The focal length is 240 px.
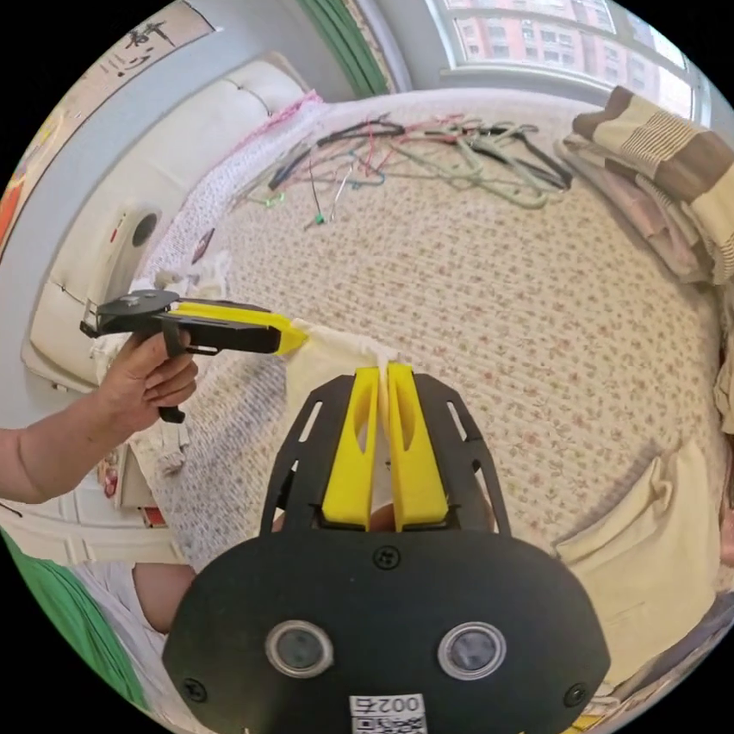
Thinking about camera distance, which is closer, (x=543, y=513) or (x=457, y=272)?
(x=543, y=513)

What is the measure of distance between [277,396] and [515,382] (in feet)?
1.08

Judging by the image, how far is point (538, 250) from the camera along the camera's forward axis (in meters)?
0.26

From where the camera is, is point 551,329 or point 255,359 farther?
point 255,359

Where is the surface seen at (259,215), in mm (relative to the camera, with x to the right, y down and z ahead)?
(-344, -470, 632)

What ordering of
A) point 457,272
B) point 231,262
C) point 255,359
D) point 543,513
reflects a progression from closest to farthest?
point 543,513 < point 457,272 < point 255,359 < point 231,262

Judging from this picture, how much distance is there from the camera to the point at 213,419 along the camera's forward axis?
0.42m

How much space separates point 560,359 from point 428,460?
24.9 cm

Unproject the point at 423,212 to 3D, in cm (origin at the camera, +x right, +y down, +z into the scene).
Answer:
(9.5, -27.3, 36.6)

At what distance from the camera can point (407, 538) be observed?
0.05m

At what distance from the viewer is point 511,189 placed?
0.30m

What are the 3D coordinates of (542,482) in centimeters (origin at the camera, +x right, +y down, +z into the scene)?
(17.6, 11.8, 18.6)

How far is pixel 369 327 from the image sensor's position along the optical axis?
1.094 ft

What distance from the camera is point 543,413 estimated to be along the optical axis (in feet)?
0.69

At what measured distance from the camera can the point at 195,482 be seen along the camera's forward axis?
15.13 inches

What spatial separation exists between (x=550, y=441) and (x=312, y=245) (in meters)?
0.52

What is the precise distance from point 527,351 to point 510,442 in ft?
0.34

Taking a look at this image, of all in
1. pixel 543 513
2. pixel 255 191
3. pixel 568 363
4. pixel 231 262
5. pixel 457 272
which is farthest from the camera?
pixel 255 191

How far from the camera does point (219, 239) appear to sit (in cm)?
71.4

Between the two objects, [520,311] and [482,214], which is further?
[482,214]

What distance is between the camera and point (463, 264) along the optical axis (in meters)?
0.30

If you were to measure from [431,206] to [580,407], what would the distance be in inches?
15.37

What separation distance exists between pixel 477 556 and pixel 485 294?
0.30m
